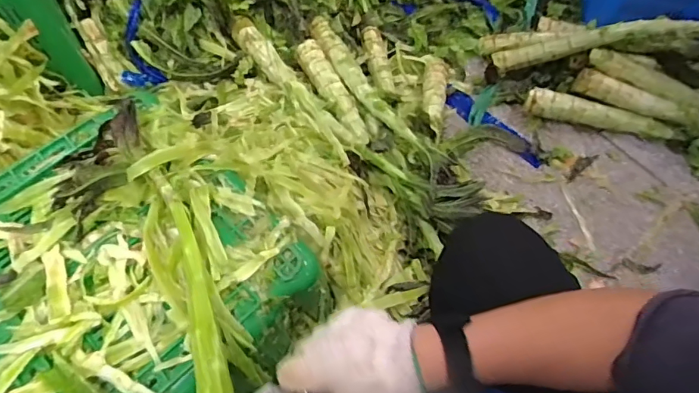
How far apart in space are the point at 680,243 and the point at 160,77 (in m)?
1.12

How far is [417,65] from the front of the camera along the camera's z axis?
112.4 cm

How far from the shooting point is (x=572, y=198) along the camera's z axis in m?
1.00

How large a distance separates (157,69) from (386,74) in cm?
50.4

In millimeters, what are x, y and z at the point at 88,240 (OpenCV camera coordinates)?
(-313, 52, 560)

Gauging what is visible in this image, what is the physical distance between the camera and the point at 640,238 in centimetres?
94.7

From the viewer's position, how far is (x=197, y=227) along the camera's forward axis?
550 millimetres

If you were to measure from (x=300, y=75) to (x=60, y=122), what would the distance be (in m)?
0.48

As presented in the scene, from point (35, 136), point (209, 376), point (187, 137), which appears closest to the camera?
point (209, 376)

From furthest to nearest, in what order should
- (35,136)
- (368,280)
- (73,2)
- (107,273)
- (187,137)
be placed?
(73,2) > (35,136) > (368,280) > (187,137) > (107,273)

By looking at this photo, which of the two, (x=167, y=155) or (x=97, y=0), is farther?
(x=97, y=0)

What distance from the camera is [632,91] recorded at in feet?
3.30

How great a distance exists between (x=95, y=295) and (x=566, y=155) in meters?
0.95

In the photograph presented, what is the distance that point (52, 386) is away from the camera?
471mm

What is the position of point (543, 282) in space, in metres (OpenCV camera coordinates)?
(0.220, 0.098, 0.536)

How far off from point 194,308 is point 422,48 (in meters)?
0.91

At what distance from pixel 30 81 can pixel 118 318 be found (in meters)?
0.57

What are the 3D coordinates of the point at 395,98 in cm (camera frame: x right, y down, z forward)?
(9.6, -20.4, 97.6)

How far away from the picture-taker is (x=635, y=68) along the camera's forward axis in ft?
3.39

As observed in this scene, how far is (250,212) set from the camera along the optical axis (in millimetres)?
562

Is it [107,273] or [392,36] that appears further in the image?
[392,36]

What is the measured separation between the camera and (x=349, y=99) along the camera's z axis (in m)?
0.96

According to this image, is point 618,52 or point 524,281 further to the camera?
point 618,52
